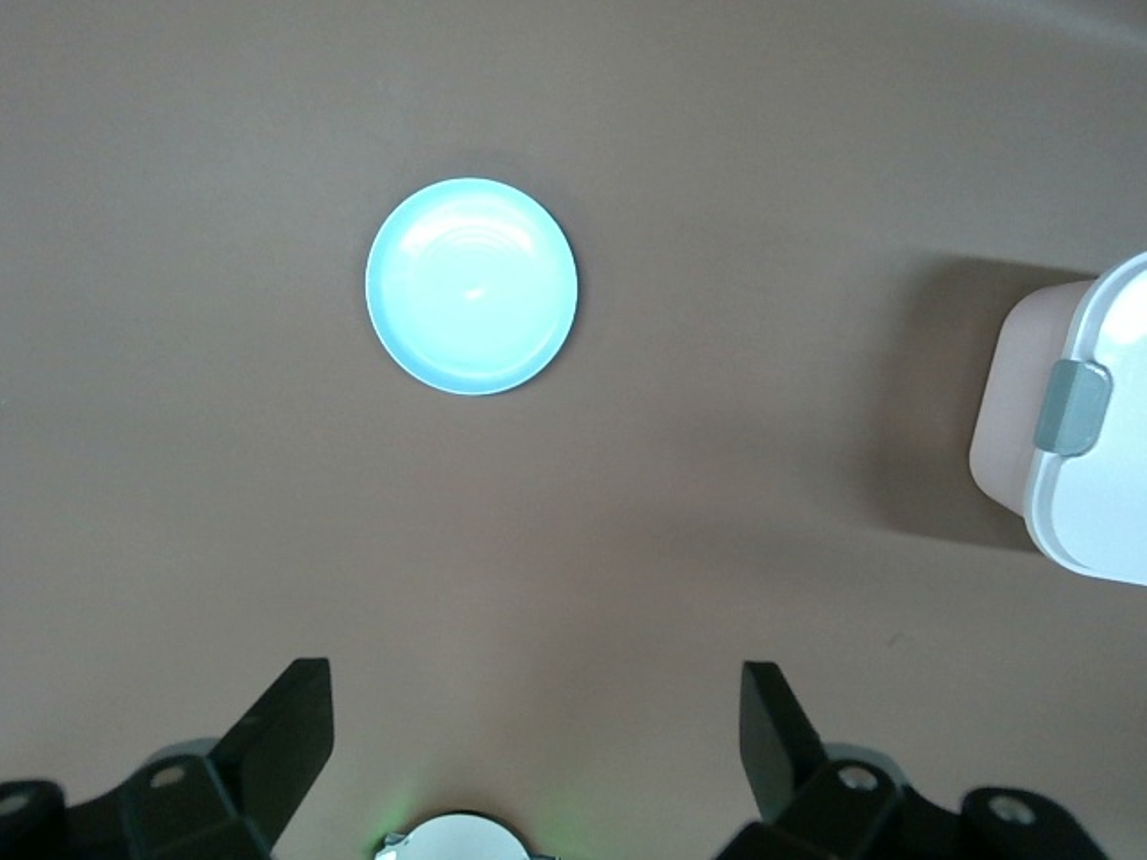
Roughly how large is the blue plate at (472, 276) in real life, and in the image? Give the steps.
Real span ≈ 18.4 cm
Opposite edges: (471, 180), (471, 393)
Span in the image = 393 - 180 = 213 px
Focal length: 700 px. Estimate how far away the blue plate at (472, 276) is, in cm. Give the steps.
Distance = focal length × real span / span in the image = 700 × 18.4 / 213 = 60.5 cm
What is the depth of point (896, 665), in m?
0.685
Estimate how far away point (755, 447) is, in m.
0.646
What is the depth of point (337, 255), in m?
0.620
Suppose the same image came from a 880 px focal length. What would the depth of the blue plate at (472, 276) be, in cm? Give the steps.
Distance = focal length × real span / span in the image = 880 × 18.4 / 213 = 76.0 cm
